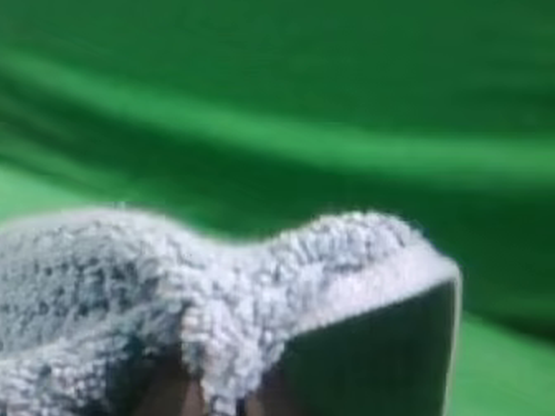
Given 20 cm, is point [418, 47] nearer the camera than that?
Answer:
no
